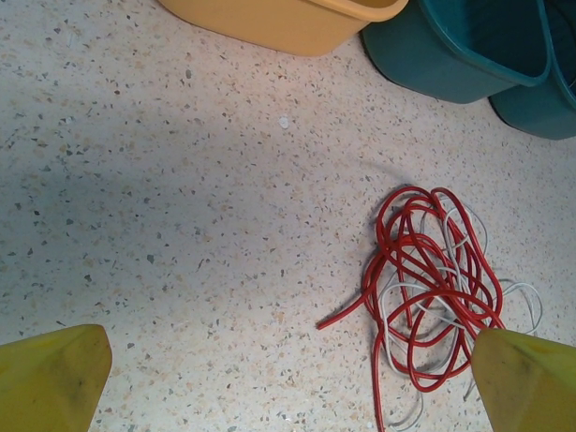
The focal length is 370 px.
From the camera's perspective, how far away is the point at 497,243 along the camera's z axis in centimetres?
32.5

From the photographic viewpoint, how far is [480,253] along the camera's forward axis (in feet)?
0.899

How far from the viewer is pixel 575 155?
44.7 centimetres

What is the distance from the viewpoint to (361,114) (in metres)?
0.268

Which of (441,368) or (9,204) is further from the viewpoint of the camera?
(441,368)

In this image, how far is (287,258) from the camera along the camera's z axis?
21.3cm

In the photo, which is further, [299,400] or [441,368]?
[441,368]

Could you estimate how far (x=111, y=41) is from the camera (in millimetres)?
186

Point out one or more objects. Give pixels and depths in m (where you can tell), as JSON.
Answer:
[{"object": "table", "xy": [172, 222], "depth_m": 0.184}, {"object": "red cable", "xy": [425, 279]}, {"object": "pale cable", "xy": [540, 313]}]

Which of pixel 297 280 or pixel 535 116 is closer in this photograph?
pixel 297 280

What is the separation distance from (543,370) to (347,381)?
16.4 centimetres

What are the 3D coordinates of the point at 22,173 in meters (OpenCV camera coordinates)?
(-0.115, -0.018, 0.155)

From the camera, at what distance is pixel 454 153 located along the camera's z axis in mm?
319

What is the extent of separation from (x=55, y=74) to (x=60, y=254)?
85 mm

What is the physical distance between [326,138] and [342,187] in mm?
35

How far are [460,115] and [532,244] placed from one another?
145 millimetres

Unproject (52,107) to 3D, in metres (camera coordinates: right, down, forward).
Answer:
(-0.109, -0.050, 0.166)

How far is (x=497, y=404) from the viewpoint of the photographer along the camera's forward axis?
0.274 feet
